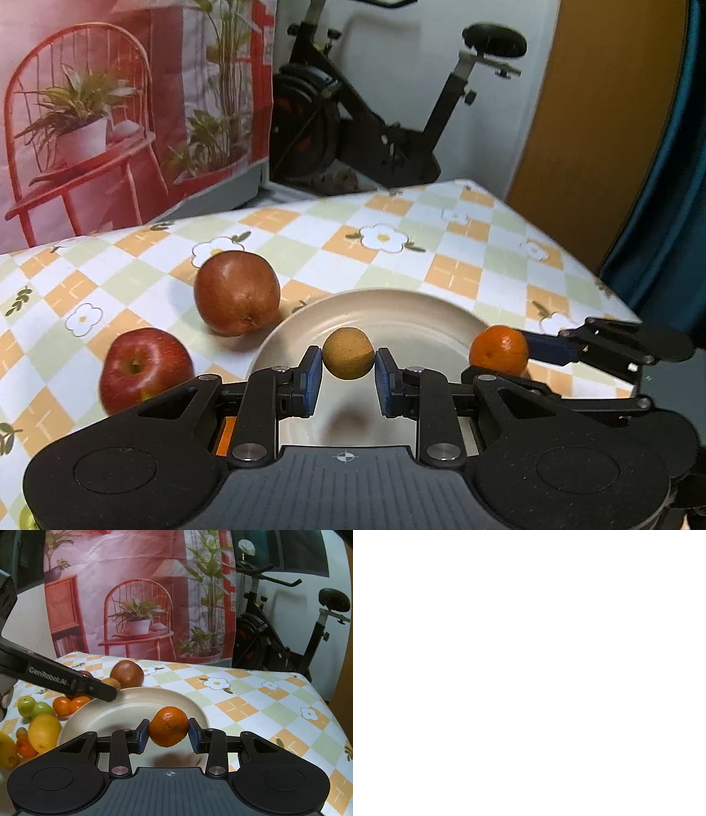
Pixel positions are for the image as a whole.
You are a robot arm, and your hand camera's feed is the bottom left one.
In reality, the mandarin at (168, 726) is 3.1 centimeters wide.
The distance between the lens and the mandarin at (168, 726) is 12.7 centimeters.
